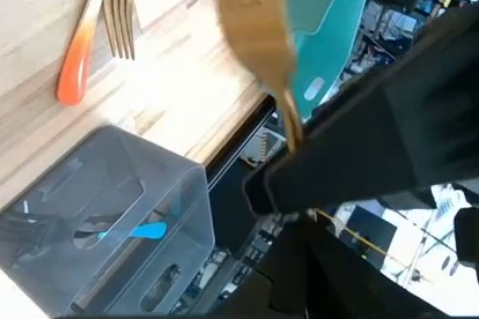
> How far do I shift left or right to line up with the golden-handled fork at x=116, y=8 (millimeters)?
110 mm to the left
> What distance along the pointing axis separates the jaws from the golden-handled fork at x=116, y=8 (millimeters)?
163 mm
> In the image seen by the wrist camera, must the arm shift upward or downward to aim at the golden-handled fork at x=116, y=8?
up
